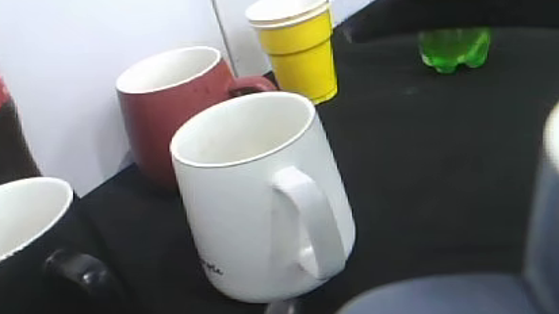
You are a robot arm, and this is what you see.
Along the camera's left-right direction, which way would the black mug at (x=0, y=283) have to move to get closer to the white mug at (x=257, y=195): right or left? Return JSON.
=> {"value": "right"}
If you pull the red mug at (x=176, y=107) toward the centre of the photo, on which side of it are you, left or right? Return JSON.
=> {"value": "right"}
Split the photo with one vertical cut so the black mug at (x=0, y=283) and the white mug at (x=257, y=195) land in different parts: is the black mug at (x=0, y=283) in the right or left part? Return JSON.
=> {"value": "left"}
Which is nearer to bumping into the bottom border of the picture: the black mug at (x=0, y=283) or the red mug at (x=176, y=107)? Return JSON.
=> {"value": "the black mug"}
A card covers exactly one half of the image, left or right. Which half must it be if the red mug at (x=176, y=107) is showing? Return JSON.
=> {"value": "right"}
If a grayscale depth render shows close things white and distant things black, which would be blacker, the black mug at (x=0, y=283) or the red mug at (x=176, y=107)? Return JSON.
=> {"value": "the red mug"}
